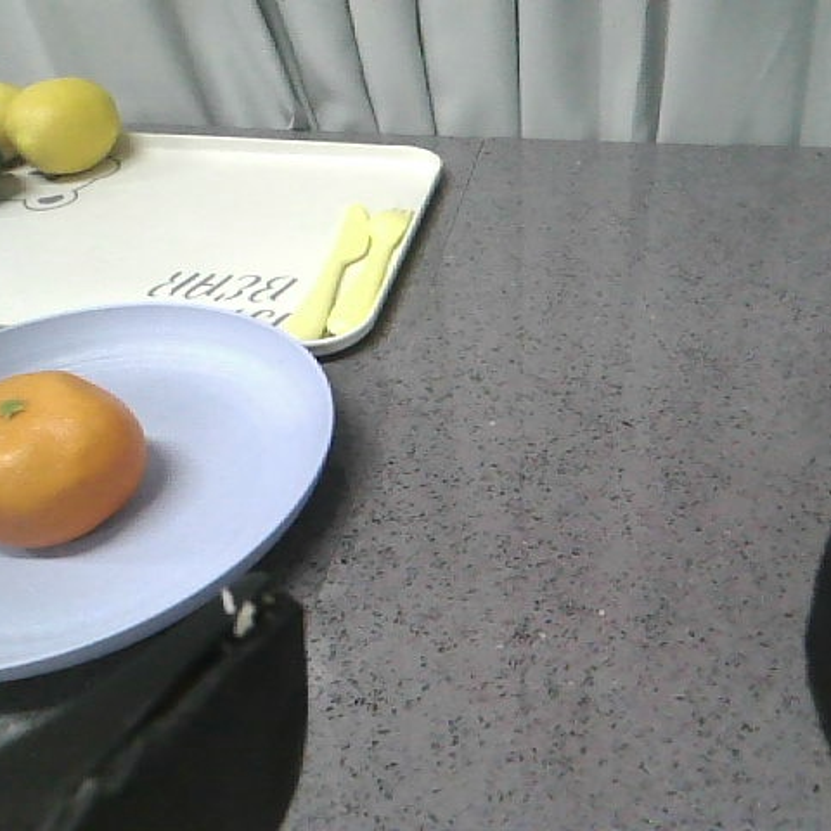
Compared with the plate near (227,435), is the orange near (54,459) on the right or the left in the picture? Left
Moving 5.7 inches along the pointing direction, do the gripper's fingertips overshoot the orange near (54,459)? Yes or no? No
